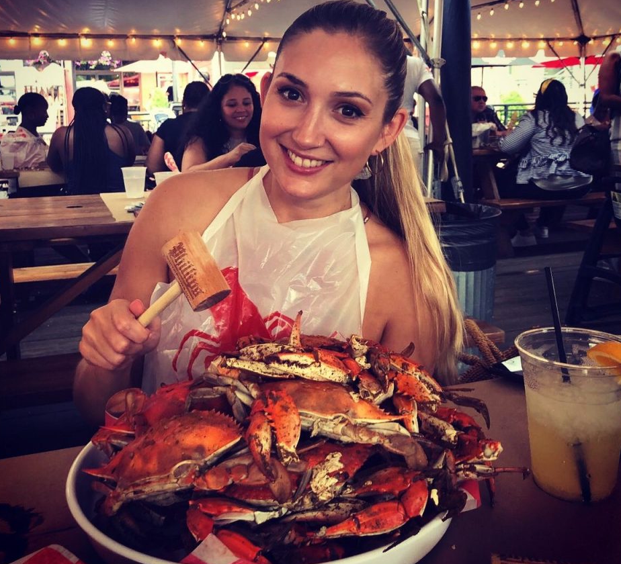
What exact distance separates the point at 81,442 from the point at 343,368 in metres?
2.46

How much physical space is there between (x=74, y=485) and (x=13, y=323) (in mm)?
3363

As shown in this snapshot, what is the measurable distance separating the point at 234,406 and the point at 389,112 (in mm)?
910

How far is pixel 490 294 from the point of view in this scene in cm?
332

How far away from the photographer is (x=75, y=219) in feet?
9.84

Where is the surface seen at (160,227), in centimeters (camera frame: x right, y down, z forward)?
(-38, -14, 150)

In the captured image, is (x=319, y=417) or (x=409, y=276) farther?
(x=409, y=276)

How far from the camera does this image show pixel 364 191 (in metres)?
1.62

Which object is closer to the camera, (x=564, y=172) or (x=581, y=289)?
(x=581, y=289)

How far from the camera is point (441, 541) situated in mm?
768

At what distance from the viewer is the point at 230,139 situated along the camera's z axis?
4403 millimetres

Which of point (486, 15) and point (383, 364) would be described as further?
point (486, 15)

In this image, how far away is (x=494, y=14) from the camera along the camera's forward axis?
10.6 m

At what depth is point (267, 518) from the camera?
2.11 ft

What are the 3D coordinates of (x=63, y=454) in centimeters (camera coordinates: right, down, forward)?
(-41, 29, 98)

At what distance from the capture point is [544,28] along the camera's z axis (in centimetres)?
1137

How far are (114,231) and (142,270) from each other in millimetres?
1603

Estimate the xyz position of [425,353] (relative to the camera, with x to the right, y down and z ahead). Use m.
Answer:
(0.28, 0.17, 1.42)

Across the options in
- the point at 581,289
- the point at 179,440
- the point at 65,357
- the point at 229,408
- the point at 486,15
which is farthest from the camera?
the point at 486,15

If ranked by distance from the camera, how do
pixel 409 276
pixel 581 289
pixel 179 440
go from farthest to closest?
pixel 581 289, pixel 409 276, pixel 179 440

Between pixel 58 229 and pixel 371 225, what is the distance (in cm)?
186

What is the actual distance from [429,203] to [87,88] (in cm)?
341

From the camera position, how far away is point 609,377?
0.85 m
